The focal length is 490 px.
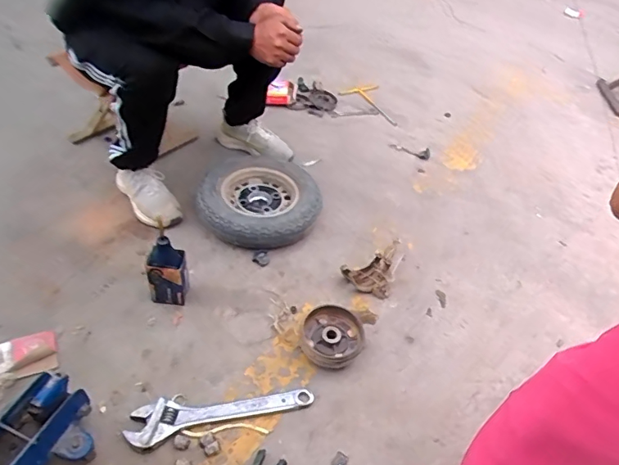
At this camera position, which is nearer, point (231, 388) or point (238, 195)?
point (231, 388)

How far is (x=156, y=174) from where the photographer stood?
1310 millimetres

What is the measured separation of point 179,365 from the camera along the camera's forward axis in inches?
40.92

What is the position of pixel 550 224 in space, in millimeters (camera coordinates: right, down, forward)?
(718, -23, 1473)

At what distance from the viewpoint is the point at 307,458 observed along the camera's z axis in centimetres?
92.3

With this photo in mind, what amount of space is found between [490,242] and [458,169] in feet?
1.011

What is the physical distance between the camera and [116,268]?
3.948 ft

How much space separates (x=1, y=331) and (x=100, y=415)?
315mm

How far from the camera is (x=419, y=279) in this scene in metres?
1.250

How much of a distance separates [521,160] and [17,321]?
5.128ft

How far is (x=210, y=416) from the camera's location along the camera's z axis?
0.956 meters

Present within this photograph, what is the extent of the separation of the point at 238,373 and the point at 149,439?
0.213m

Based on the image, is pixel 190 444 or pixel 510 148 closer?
pixel 190 444

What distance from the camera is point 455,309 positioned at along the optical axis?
3.923 ft

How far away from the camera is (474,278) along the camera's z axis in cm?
127.1

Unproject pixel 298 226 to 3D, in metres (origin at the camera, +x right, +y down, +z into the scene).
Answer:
(-0.028, -0.016, 1.261)

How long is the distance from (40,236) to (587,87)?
2116 millimetres

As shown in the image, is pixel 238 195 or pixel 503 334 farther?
pixel 238 195

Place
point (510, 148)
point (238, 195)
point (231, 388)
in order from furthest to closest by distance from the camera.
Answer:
point (510, 148)
point (238, 195)
point (231, 388)

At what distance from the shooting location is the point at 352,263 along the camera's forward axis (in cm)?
123.9

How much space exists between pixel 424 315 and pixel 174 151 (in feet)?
2.882

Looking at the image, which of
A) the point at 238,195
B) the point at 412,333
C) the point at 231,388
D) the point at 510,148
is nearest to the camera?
the point at 231,388

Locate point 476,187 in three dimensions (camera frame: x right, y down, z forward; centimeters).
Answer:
(52.8, -14.4, 156.7)
